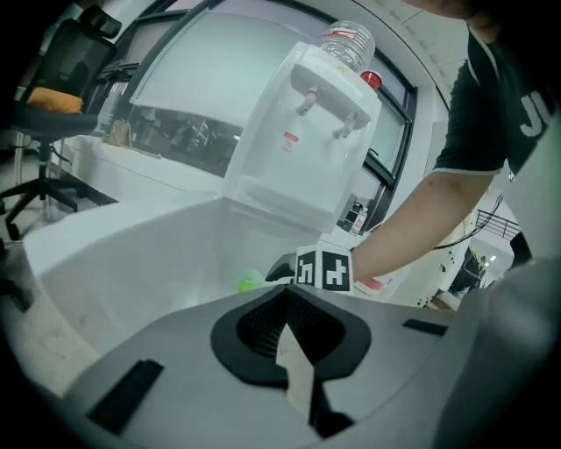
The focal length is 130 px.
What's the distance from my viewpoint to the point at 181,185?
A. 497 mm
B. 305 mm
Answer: A. 497 mm
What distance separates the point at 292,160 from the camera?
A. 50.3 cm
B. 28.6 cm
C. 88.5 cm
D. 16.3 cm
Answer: B. 28.6 cm
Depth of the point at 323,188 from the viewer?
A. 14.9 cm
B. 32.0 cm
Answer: B. 32.0 cm
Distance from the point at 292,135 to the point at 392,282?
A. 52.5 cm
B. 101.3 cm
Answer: B. 101.3 cm
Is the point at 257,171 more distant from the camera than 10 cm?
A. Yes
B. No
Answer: A. Yes
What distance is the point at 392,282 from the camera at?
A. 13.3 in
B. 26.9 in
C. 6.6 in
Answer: B. 26.9 in
